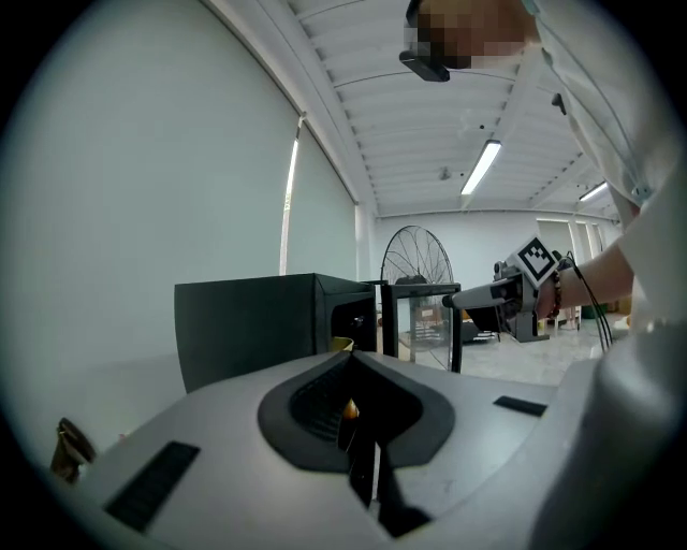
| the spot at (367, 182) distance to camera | 255.1 cm |
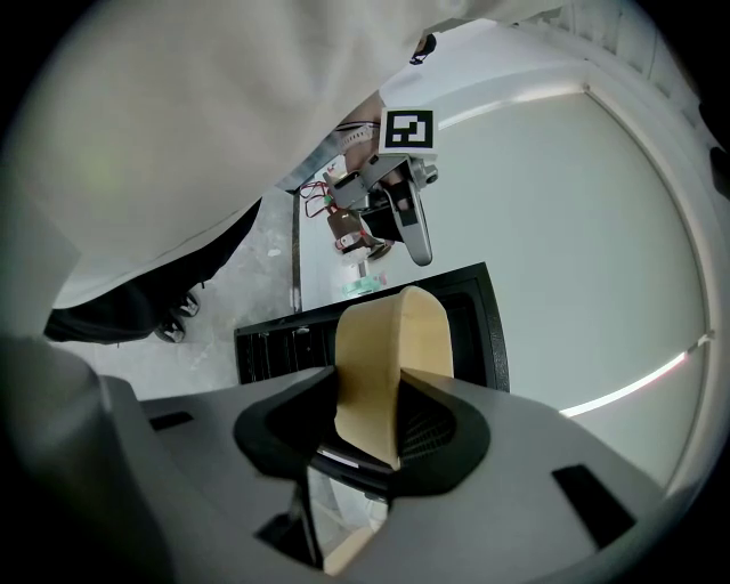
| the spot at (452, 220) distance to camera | 81.9 cm |
